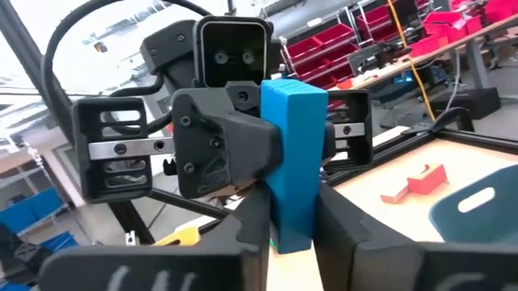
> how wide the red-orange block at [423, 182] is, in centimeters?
3.3 cm
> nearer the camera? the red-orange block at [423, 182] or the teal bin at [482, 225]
the teal bin
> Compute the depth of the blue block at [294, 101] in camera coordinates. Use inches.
3.1 in
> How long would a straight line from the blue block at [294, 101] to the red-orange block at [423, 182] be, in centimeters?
44.3 cm
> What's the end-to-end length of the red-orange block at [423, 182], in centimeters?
6.9 cm
